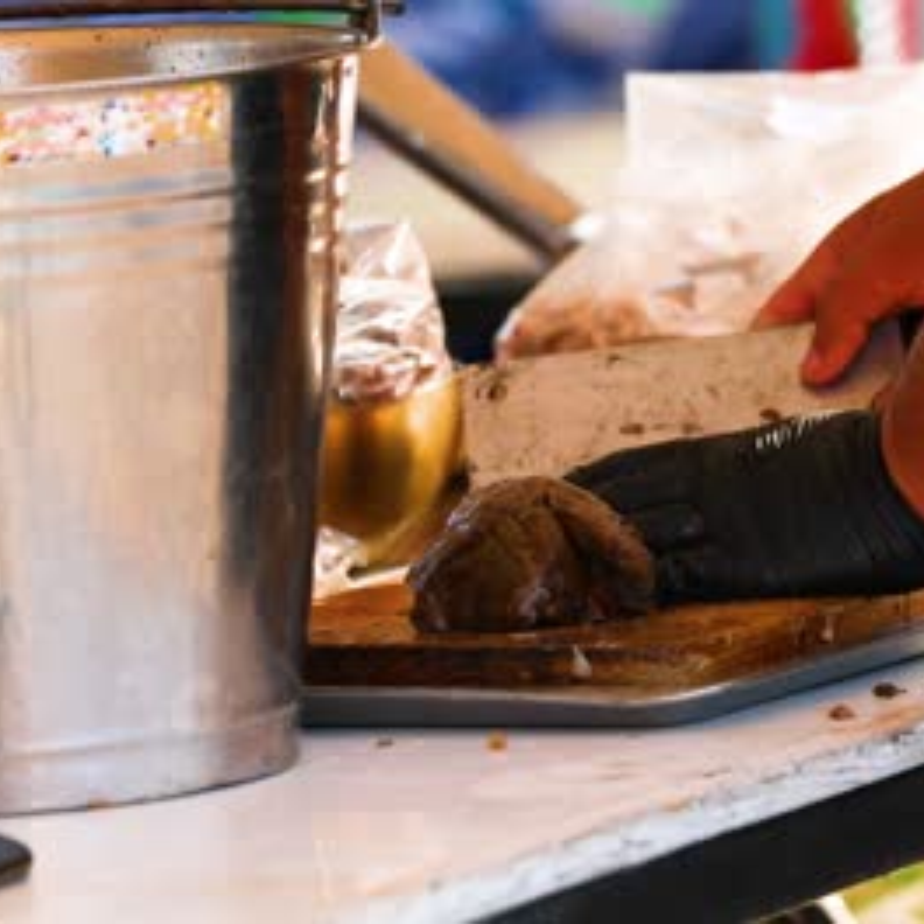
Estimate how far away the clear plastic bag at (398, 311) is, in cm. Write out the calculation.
Opposite edges: (392, 221), (392, 398)
Real size: about 8.7 cm
Size in pixels = 398 - 221 = 177 px
Focal length: about 5130 px
Depth = focal length * real size / size in pixels = 5130 * 8.7 / 177 = 252.2 cm
